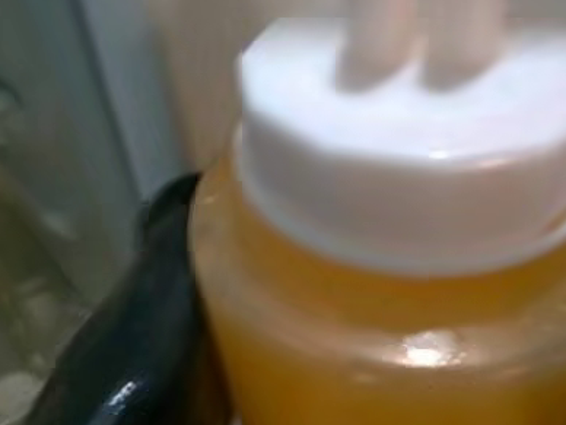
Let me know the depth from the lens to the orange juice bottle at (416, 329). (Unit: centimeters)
5.4 centimeters.
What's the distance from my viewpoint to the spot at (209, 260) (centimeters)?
6.3 centimeters.
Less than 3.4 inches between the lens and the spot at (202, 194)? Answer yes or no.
Yes.
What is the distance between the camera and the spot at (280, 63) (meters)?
0.062 meters.
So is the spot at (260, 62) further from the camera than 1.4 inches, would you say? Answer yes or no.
Yes.
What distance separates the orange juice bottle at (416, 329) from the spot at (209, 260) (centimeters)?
2.3 centimeters.
